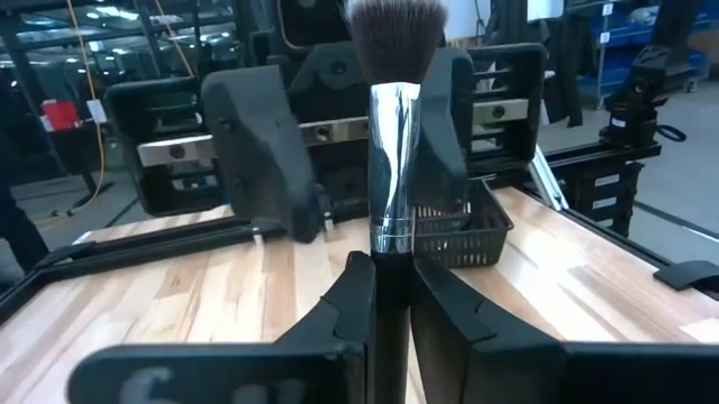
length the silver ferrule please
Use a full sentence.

Along its longest axis, the silver ferrule measures 1.7 in.

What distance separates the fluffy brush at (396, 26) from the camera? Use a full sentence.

The distance from the camera to the fluffy brush at (396, 26) comes out to 3.4 in.

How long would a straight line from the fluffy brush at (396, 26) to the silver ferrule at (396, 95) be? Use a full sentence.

The vector from the fluffy brush at (396, 26) to the silver ferrule at (396, 95) has a length of 0.6 in.

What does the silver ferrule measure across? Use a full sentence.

Width-wise, the silver ferrule comes in at 0.5 in.

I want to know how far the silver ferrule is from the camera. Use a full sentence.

From the viewpoint of this photo, the silver ferrule is 3.6 in away.

